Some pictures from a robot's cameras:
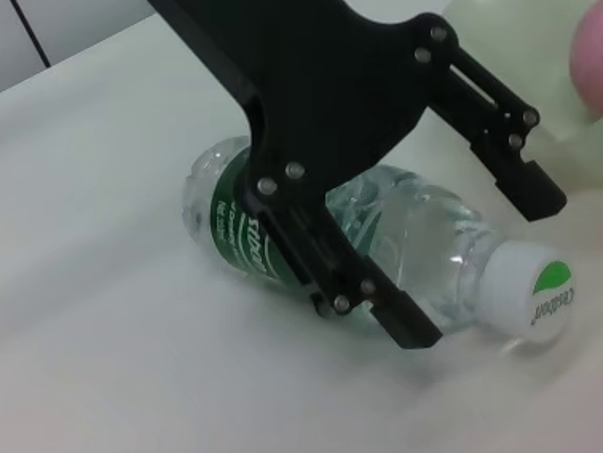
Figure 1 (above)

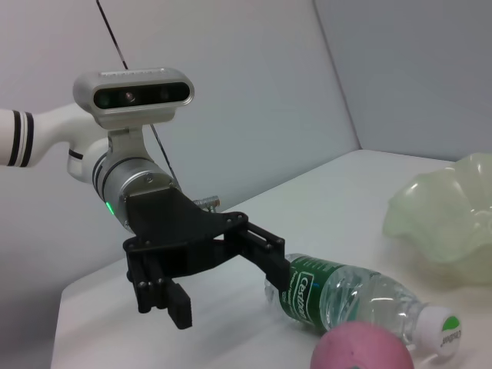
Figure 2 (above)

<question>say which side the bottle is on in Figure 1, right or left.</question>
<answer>Right.</answer>
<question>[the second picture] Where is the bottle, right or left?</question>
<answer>Right.</answer>
